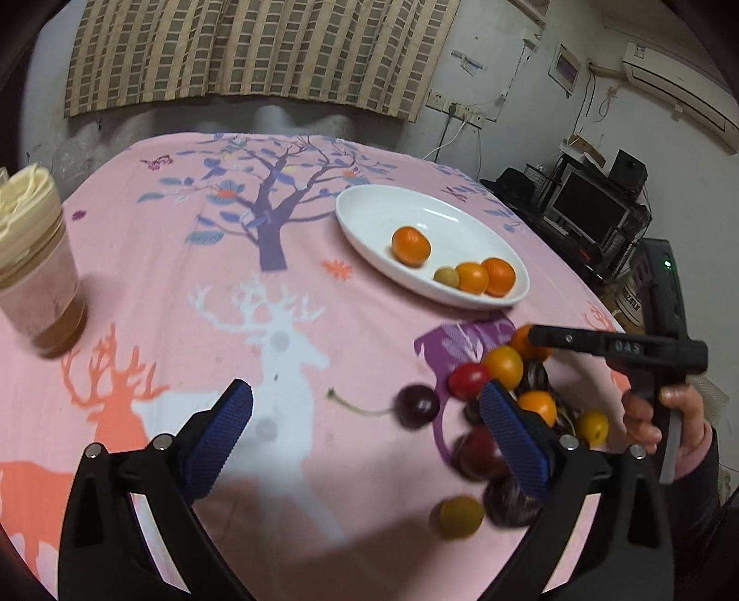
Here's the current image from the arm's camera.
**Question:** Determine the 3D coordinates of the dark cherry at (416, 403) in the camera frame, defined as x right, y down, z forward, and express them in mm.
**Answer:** (31, 61, 165)

